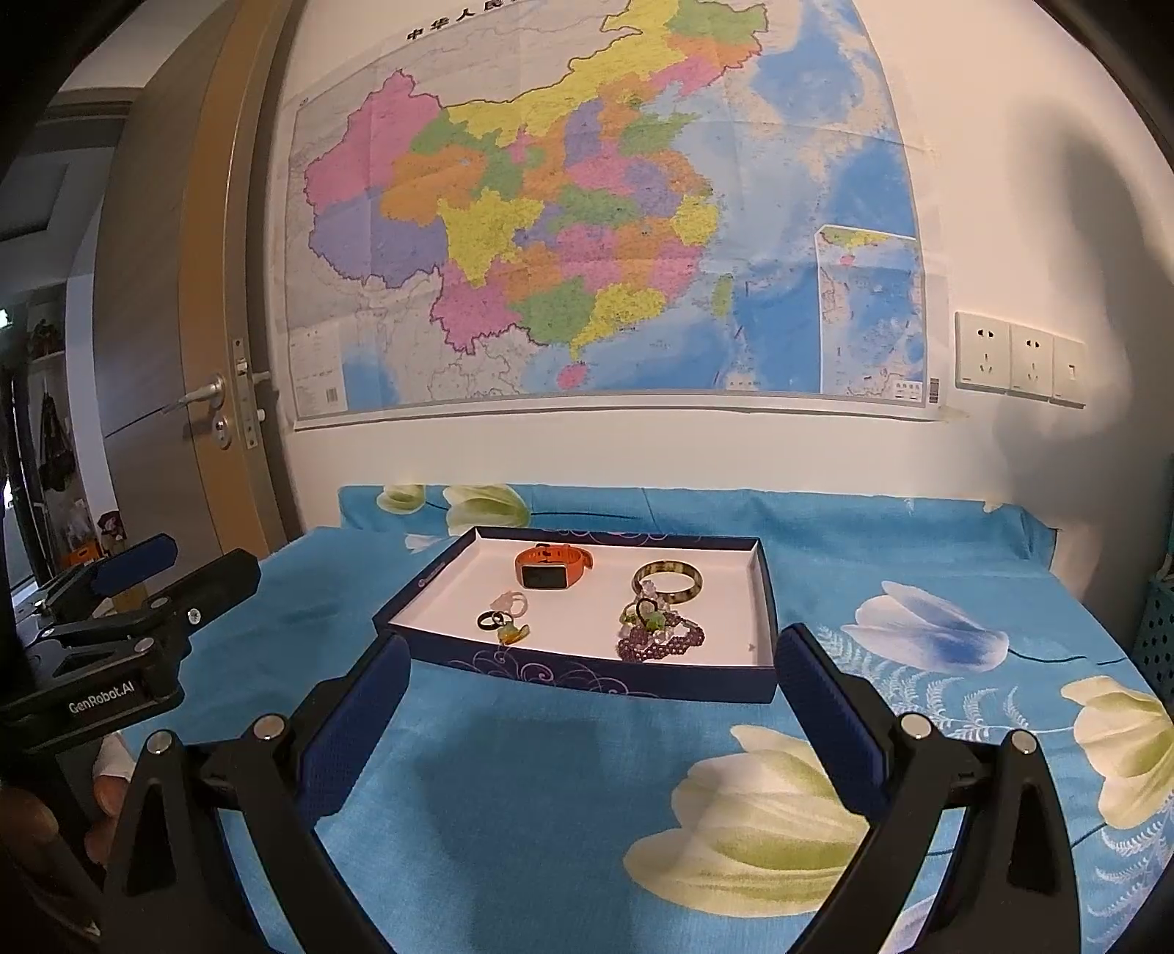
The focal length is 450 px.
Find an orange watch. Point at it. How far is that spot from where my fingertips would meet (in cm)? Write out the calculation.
Where the fingertips would meet: at (593, 631), depth ≈ 12.9 cm
Orange watch: at (564, 568), depth ≈ 39.7 cm
Ahead = object depth - fingertip depth = 39.7 - 12.9 = 26.8 cm
Right of the fingertips ≈ -2.3 cm
Down from the fingertips ≈ 1.7 cm
Total distance = √(ahead² + right² + down²) = √(26.8² + (-2.3)² + 1.7²) = 27.0 cm
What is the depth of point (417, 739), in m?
0.243
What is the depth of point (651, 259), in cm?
42.7
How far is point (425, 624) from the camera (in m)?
0.360
